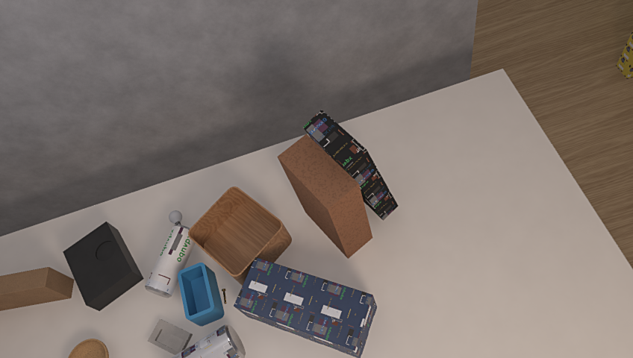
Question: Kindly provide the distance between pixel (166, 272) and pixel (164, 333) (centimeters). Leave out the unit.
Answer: 11

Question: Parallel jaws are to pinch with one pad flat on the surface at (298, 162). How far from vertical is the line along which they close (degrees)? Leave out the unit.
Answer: 0

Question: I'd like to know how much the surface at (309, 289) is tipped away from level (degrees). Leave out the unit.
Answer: 0

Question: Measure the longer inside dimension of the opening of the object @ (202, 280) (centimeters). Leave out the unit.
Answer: 8

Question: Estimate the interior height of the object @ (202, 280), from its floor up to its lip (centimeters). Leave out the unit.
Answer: 4

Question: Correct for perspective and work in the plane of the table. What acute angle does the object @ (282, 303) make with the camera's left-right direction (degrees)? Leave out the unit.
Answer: 21

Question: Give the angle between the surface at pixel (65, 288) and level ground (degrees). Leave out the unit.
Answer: 90

